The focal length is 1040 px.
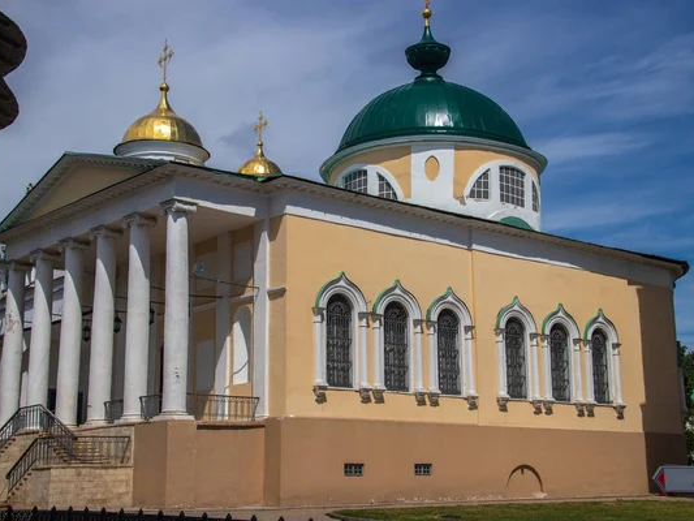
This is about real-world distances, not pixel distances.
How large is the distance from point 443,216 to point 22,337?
36.7 ft

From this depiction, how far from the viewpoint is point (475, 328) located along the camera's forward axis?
25.6 metres

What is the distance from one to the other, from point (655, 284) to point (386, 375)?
11.6 metres

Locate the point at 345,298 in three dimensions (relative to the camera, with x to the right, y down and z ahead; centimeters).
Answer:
(-3, 86, 2308)

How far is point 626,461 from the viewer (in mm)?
28404

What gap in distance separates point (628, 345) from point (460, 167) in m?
7.06

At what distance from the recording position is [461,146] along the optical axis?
29.2 metres

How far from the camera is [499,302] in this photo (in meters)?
26.4

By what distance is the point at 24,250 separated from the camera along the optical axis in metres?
26.7

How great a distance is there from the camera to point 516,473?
84.2ft

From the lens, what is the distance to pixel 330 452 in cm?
2174

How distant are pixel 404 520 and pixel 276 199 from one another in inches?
319

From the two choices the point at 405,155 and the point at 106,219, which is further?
the point at 405,155

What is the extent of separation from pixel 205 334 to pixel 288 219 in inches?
154

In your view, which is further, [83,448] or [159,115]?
[159,115]

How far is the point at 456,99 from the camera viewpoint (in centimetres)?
2984

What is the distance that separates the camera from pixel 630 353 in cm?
2965

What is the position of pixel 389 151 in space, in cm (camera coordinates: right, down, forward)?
(123, -310, 2950)

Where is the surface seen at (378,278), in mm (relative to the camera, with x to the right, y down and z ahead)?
(718, 404, 23775)

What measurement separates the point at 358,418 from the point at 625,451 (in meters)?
9.71
